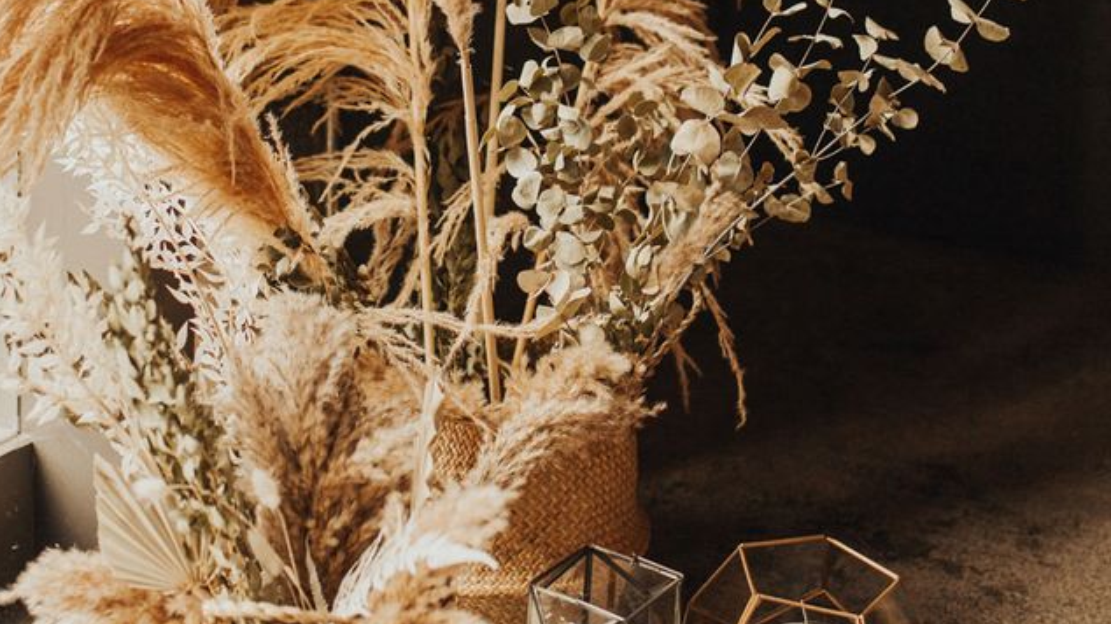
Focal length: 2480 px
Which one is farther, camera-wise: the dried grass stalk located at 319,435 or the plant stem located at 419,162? plant stem
